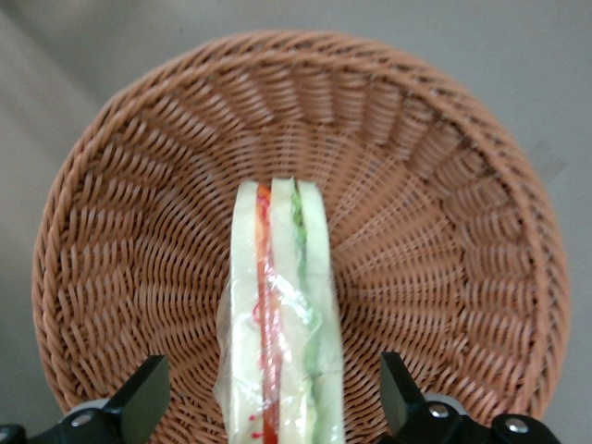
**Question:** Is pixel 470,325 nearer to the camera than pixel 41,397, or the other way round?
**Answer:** Should be pixel 470,325.

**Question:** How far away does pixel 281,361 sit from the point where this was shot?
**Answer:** About 0.144 m.

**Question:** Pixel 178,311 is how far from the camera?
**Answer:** 0.241 m, roughly.

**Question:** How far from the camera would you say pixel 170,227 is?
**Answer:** 0.234 m or so.

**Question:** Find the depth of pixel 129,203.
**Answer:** Maybe 0.222 m.

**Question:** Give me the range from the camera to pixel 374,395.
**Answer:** Maybe 0.241 m.

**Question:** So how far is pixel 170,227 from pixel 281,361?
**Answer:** Somewhere around 0.130 m.

